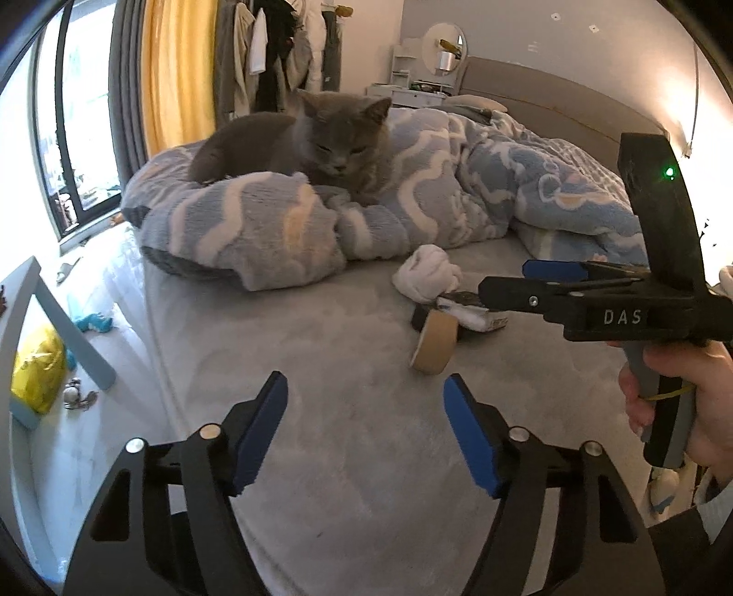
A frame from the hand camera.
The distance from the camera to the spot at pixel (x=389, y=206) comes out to 11.8 inches.
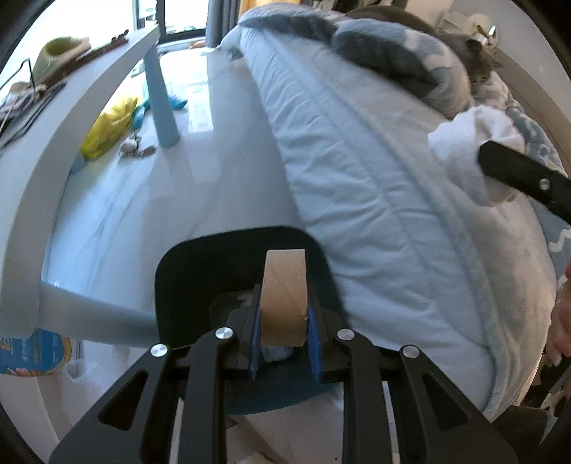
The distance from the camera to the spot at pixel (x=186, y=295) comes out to 12.7 inches.
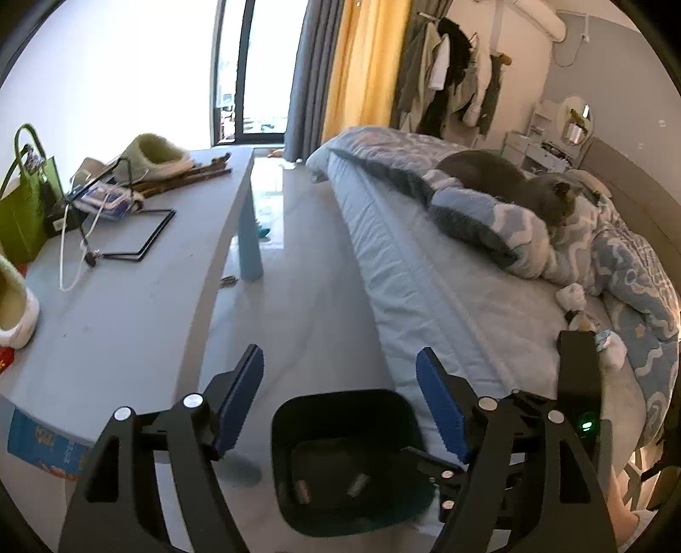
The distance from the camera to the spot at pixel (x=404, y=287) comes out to 18.5 inches.
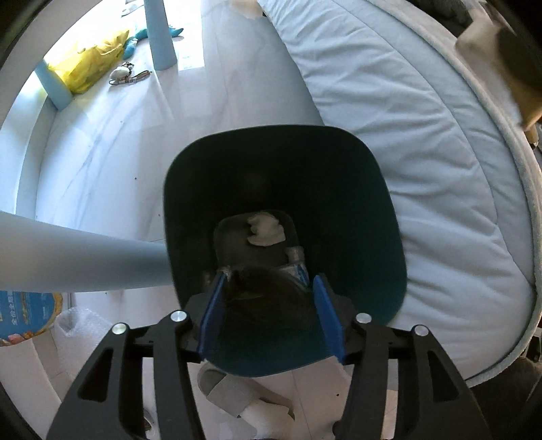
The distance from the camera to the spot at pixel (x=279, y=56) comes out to 22.7 inches.
